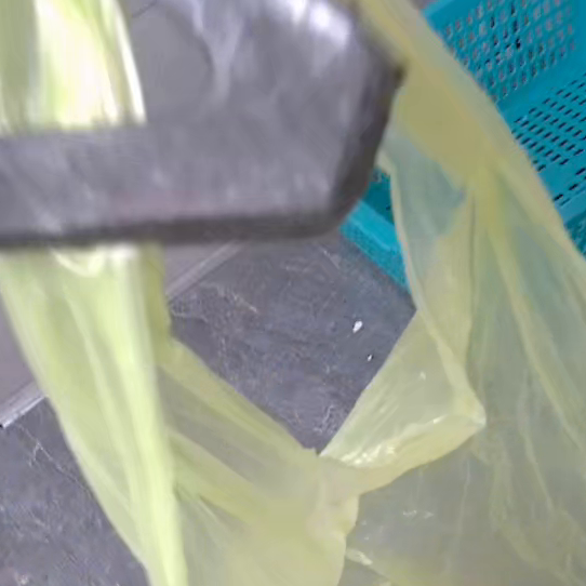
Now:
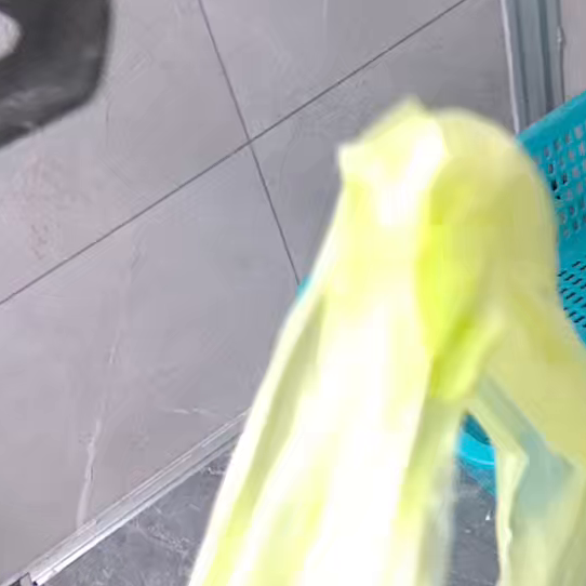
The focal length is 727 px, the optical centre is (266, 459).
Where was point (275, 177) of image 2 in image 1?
hidden
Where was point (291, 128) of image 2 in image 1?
out of view
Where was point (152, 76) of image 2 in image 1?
out of view
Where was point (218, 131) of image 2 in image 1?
out of view
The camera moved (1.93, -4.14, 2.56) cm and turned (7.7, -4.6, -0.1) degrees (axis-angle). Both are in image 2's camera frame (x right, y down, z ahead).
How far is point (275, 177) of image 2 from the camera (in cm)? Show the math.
Match in image 1: hidden, so can't triangulate
Estimated depth ≈ 62.6 cm
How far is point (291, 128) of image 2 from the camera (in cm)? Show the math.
Match in image 1: out of view, so can't triangulate
Estimated depth ≈ 61.3 cm
